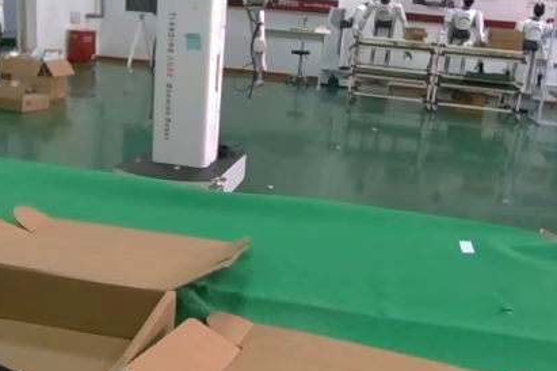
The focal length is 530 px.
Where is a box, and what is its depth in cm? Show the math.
Pixel: (502, 39)
Edges: (488, 37), (523, 41)
Apparent span = √((523 − 488)² + (41 − 37)²) = 35 px
True span ≈ 36.6 cm
Distance = focal length × true span ÷ apparent span = 530 × 36.6 ÷ 35 = 554.2 cm
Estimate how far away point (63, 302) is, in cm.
46.4
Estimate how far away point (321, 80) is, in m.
6.590
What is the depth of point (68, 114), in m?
4.767
